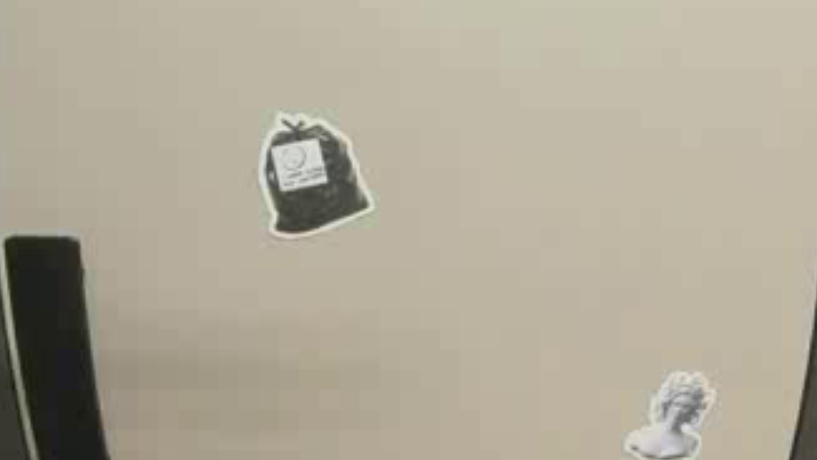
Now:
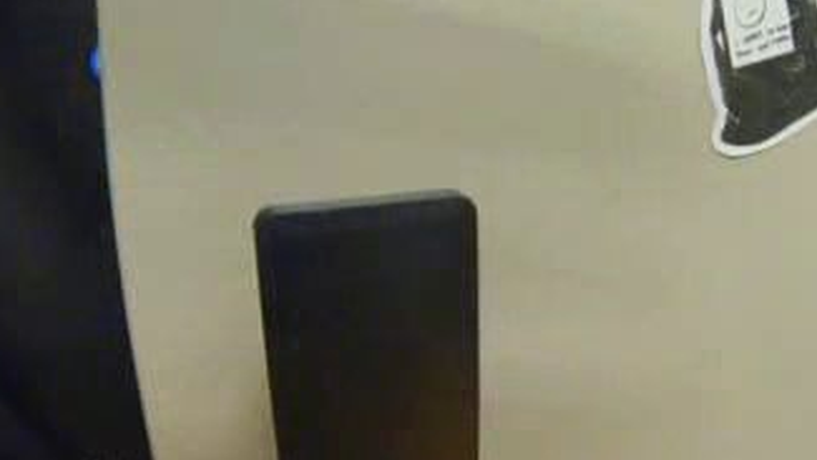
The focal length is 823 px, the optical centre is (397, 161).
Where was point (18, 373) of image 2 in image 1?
out of view
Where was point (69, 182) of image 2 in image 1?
out of view
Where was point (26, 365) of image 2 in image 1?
out of view
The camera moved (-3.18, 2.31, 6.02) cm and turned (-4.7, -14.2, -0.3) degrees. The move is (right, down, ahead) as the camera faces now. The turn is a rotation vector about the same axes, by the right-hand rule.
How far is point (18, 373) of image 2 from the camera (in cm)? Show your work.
Same point in image 1: out of view, so can't triangulate
Depth ≈ 79.8 cm
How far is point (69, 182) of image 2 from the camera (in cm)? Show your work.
Same point in image 1: out of view, so can't triangulate
Depth ≈ 78.1 cm
